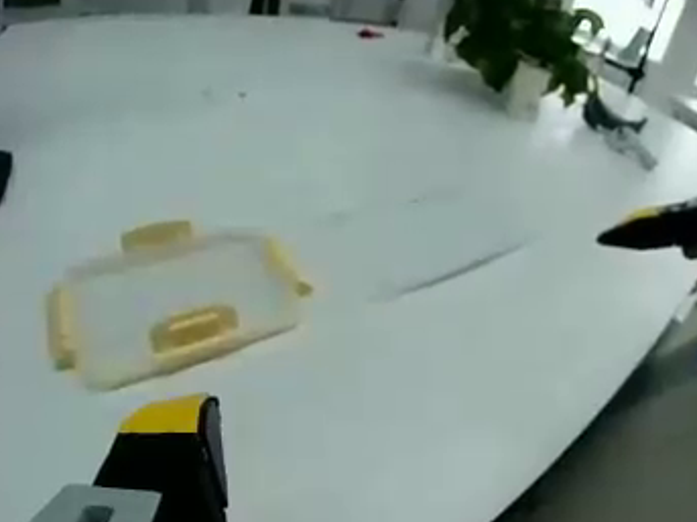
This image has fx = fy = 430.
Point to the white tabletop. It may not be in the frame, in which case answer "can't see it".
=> (419, 137)
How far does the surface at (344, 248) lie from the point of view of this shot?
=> Roughly 38.7 cm.
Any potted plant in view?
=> yes
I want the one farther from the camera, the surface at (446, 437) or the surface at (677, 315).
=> The surface at (677, 315).
